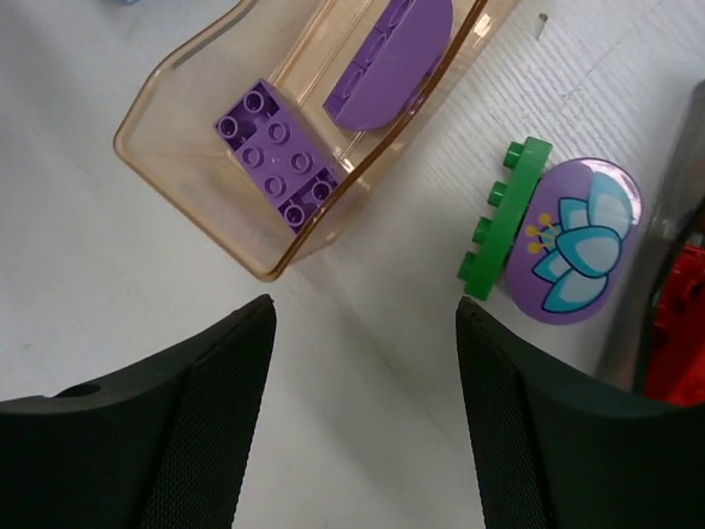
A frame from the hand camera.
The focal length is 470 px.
For alignment with the purple lego near (x=405, y=43), would you move the gripper left or right? Reply in plain English.
To grasp the purple lego near (x=405, y=43), the jaws have to slide right.
How far do I shift left or right to line up with the green lego near (x=494, y=235)? In meters, please. Reply in plain English.
The side offset from the fingertips to the green lego near (x=494, y=235) works out to 0.048m right.
How far ahead, along the approach direction, is the green lego near (x=494, y=235) from the gripper fingers? In meters, please. Reply in plain English.
The fingertips would draw level with the green lego near (x=494, y=235) after a forward move of 0.036m.
What advance is still needed to bring the fingertips level with the purple lego near (x=405, y=43)? In meters, please. Reply in plain English.
The remaining forward travel before the fingers are even with the purple lego near (x=405, y=43) is 0.085m.
